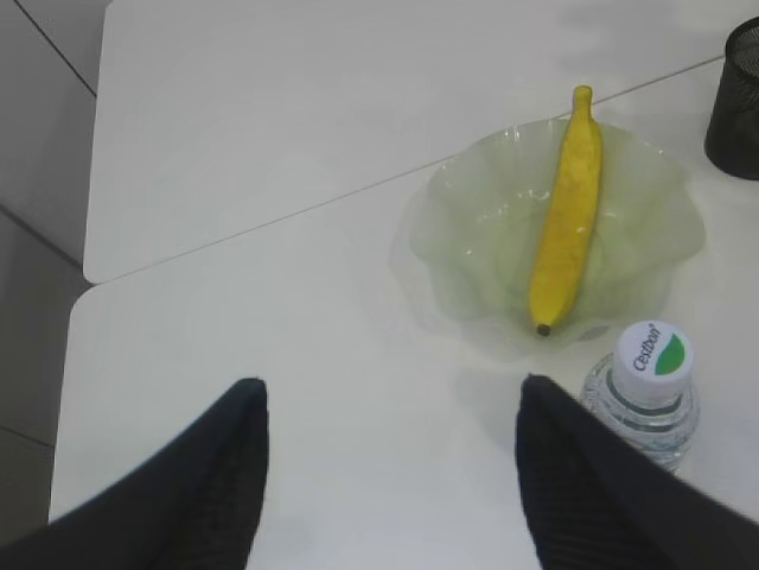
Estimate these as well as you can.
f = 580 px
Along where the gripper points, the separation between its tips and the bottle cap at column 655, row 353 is 12.7 cm.
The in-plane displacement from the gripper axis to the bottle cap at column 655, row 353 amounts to 11.8 cm to the right and 5.6 cm down.
